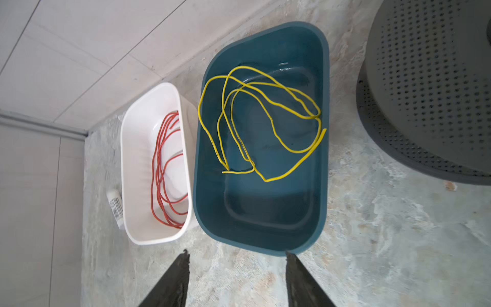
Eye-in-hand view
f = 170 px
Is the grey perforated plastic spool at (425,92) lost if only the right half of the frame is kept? No.
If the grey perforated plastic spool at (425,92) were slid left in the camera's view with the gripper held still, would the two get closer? Yes.
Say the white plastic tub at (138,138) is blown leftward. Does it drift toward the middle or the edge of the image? The edge.
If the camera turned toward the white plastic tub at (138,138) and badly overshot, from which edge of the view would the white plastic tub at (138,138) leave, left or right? Right.
